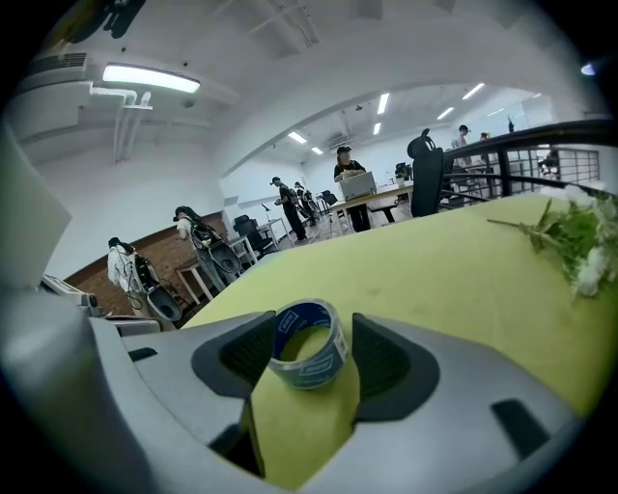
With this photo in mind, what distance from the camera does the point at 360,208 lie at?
2382 mm

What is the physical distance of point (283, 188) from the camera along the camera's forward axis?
338.2 centimetres

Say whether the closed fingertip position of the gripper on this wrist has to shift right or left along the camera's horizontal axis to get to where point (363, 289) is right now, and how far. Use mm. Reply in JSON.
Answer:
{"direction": "right", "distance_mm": 93}

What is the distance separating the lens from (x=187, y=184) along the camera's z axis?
2192 millimetres

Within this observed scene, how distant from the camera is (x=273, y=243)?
3685 mm

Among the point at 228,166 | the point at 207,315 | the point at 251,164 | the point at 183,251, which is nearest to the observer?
the point at 207,315

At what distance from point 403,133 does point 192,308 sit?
782.7 cm

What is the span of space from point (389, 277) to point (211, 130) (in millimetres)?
3973

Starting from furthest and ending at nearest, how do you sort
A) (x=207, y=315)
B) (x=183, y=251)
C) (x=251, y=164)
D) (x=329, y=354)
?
1. (x=251, y=164)
2. (x=183, y=251)
3. (x=207, y=315)
4. (x=329, y=354)

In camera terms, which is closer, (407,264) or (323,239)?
(407,264)

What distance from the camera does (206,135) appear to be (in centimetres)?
239.7

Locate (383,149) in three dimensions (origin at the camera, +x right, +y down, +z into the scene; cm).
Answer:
(279.5, -358.6, 460.4)

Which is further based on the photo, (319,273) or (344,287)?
(319,273)

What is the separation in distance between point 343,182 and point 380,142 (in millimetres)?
4844

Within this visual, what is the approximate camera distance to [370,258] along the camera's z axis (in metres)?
0.303

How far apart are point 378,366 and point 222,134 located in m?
3.683

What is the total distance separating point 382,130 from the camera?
4.341 m

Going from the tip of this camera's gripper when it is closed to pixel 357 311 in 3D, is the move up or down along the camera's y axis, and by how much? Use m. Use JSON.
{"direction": "down", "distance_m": 0.038}

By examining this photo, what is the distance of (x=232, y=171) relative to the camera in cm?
268.3

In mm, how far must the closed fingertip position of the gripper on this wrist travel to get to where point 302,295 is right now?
163

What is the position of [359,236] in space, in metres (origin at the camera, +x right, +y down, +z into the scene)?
(0.155, -0.022, 0.441)

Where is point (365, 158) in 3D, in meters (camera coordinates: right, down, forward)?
(2.162, -3.311, 5.005)

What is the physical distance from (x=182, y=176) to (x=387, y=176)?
20.413 ft

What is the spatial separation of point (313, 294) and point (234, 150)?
10.480ft

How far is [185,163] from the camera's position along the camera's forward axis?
84.46 inches

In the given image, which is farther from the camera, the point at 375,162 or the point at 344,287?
the point at 375,162

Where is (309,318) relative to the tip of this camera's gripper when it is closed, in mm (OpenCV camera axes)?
(7, 45, 73)
